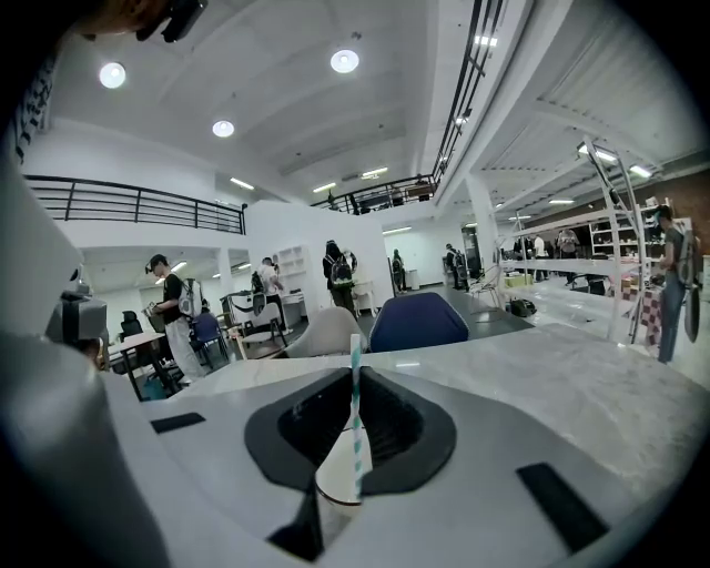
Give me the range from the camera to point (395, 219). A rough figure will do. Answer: Roughly 482 cm.
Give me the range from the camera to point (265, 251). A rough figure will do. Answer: Roughly 426 cm.
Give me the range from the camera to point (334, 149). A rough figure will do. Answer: Roughly 519 cm.
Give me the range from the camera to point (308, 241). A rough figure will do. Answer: Roughly 398 cm.
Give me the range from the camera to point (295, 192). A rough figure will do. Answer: Roughly 707 cm.
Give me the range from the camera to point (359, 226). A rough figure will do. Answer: Roughly 375 cm.
